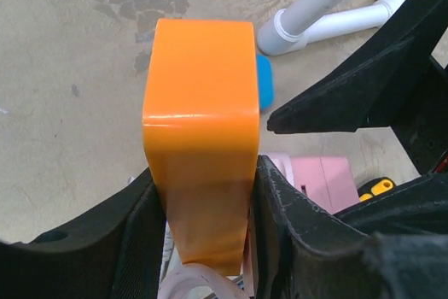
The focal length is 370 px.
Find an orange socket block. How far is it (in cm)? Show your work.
Location: (200, 122)
Endpoints: (143, 144), (257, 149)
Size in the image = √((257 − 143)² + (149 − 144)²) = 114 px
Physical size ≈ 2.9 cm
Depth = focal length × physical size / size in the image = 370 × 2.9 / 114 = 9.4 cm
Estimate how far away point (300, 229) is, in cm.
7.5
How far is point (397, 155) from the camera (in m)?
0.411
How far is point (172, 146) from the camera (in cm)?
9.4
